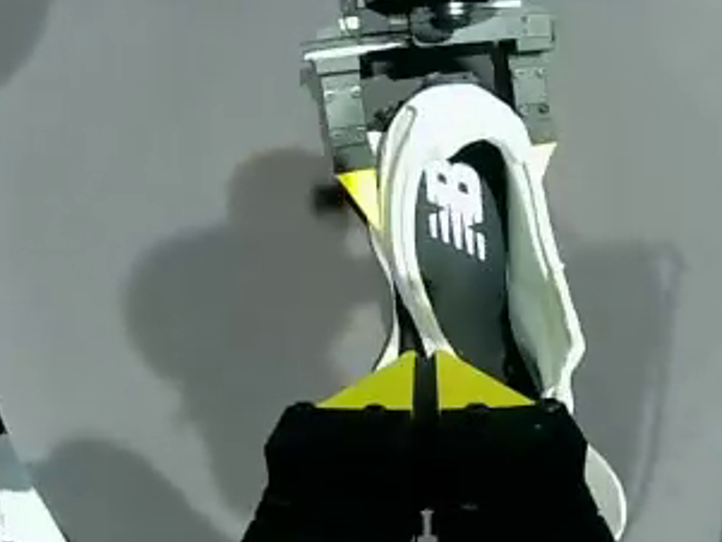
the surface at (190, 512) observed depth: 35.3 cm.
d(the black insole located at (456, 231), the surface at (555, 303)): 7.2 cm.
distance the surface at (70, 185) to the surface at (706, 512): 60.1 cm.
